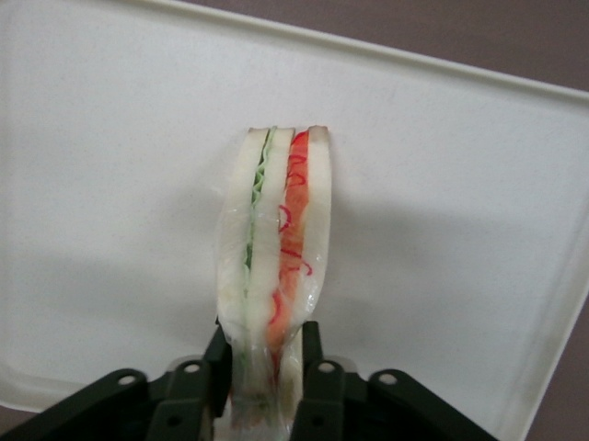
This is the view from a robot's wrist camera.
Question: how far ahead of the gripper tips is the cream tray near (111, 165) along its axis
Measure in cm.
Answer: 6.3 centimetres

Question: Horizontal alignment with the cream tray near (111, 165) requires moving which way, left or right?
Answer: left

Question: lateral delta fingertips to the sandwich near (272, 242)
Measure in cm.
Answer: right by 0.2 centimetres

Question: Gripper-frame vertical error to the sandwich near (272, 242) in cm?
Answer: up by 4.8 centimetres

